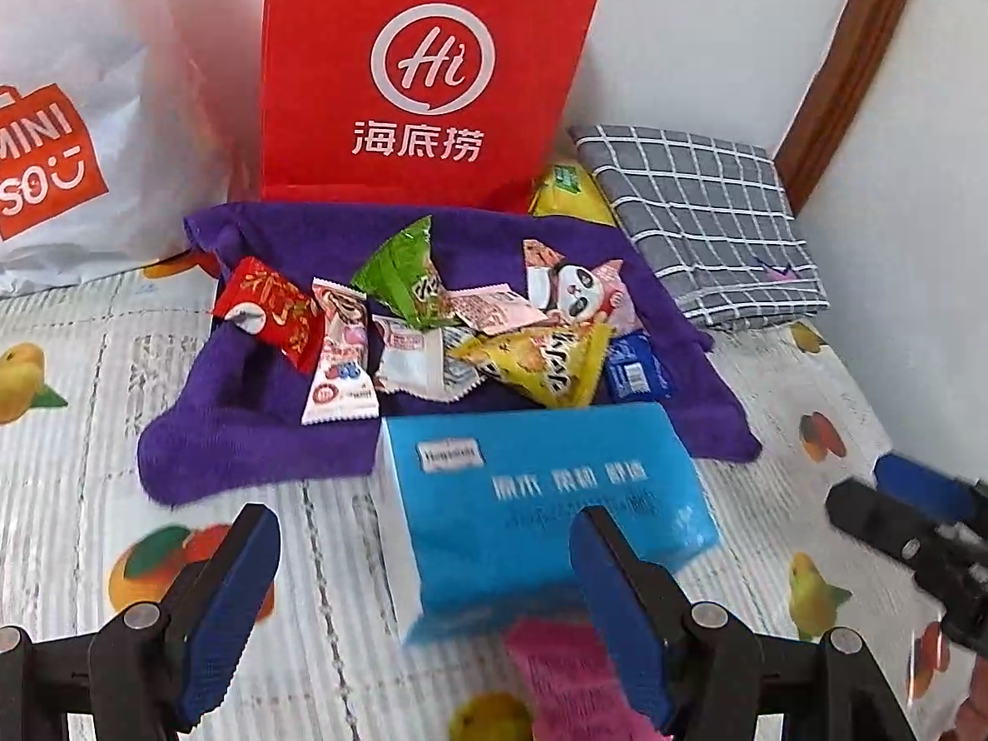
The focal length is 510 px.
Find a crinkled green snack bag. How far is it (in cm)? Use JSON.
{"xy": [399, 274], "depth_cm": 30.5}
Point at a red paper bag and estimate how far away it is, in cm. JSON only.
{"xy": [426, 30], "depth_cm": 27.6}
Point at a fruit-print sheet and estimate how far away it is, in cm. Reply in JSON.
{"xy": [24, 518], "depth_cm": 20.3}
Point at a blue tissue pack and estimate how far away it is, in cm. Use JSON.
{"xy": [477, 499], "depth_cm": 20.2}
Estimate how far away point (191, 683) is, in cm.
6.4
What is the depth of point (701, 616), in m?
0.071
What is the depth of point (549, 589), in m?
0.192
